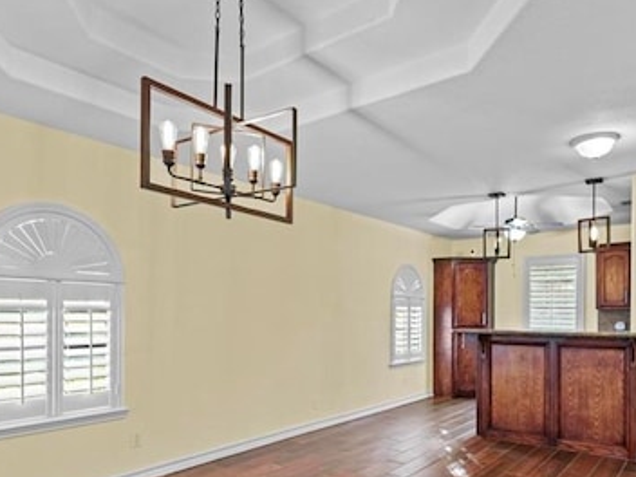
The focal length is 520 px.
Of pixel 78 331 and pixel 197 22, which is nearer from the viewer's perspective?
pixel 197 22

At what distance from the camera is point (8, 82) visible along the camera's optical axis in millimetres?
3204

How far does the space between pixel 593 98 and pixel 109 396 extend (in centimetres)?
399

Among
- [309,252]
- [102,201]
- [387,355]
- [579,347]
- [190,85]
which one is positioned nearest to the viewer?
[190,85]

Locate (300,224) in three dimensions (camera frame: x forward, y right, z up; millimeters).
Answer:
(5947, -170, 136)

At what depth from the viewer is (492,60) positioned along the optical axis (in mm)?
2752

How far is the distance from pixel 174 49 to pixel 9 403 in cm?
252

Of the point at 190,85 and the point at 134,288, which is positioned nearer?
the point at 190,85

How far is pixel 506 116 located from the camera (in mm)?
3506

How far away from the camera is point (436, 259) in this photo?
8.37 meters

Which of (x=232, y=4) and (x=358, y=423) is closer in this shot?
(x=232, y=4)

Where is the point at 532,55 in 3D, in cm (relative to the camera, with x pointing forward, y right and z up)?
(268, 110, 93)

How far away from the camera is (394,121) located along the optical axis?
367 centimetres

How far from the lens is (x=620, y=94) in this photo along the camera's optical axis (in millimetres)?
3099

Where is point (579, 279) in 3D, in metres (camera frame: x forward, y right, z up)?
(7.35, 3.81, -0.60)

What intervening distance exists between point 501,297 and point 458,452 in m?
3.74

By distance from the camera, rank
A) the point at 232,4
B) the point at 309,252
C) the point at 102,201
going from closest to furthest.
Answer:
the point at 232,4
the point at 102,201
the point at 309,252

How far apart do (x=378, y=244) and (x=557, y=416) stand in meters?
3.19

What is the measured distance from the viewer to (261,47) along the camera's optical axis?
3149 millimetres

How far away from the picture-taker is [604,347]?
4770mm

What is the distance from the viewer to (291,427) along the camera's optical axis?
563 cm

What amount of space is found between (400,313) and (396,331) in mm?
281

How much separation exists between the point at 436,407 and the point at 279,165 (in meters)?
5.55
